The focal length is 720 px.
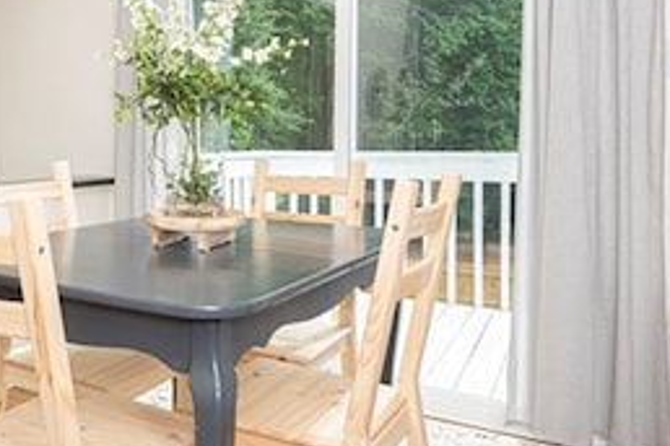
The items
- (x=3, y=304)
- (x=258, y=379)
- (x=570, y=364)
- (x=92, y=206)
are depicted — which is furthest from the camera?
(x=92, y=206)

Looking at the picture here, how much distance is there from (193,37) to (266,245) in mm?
560

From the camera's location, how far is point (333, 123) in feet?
9.93

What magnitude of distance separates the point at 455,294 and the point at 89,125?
1.85 metres

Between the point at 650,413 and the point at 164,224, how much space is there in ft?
5.49

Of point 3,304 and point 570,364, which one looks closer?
point 3,304

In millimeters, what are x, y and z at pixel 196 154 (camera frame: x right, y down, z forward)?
(-360, -176, 1797)

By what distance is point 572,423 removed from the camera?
266 cm

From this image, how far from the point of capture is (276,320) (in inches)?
56.7

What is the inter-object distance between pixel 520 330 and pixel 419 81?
964mm

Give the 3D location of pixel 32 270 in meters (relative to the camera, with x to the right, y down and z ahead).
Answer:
(-0.46, 0.08, 1.03)

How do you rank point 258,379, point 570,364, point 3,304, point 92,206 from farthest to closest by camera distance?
point 92,206 > point 570,364 > point 258,379 > point 3,304

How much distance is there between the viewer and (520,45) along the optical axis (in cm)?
273

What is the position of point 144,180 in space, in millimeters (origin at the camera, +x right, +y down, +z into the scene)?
(-889, -197, 3214)

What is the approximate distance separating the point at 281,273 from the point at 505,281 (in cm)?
161

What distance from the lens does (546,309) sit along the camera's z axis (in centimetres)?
262

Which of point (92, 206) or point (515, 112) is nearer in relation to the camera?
point (515, 112)

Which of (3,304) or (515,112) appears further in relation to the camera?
(515,112)

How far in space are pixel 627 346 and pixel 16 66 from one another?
3.00 metres

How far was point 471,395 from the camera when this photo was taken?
9.59 feet

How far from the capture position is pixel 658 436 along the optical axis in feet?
8.51

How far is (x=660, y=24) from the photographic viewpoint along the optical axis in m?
2.44

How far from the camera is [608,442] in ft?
8.75
